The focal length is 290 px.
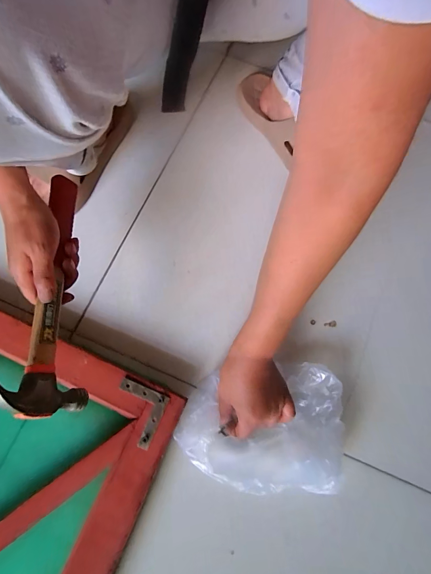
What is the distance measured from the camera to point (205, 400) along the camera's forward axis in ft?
1.306

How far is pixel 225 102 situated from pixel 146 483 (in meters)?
0.634

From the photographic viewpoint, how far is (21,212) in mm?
311

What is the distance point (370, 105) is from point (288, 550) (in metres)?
0.487

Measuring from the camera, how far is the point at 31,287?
327mm

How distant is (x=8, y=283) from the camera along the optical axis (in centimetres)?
49.2

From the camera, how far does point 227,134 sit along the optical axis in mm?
555

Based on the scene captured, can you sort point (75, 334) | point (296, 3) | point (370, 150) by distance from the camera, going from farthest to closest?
point (75, 334) > point (296, 3) > point (370, 150)

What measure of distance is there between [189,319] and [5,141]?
0.316 metres

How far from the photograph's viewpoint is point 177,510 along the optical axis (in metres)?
0.388

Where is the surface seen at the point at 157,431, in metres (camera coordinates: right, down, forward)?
(-0.075, 0.186, 0.374)

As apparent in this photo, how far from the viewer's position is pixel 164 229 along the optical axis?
19.52 inches

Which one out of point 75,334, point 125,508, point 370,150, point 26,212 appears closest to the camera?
point 370,150

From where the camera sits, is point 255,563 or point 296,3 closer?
point 296,3

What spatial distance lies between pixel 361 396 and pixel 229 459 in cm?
20.5

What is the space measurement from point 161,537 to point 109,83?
0.488 m

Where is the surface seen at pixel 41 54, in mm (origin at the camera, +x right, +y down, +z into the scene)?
(-84, -113, 142)

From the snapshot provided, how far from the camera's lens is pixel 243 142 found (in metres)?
0.550

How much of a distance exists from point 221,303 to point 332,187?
10.20 inches

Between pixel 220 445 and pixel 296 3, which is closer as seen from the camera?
pixel 296 3

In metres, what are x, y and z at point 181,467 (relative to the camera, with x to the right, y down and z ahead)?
(-0.047, 0.251, 0.405)

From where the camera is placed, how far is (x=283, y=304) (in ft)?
0.993

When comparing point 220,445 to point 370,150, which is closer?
point 370,150
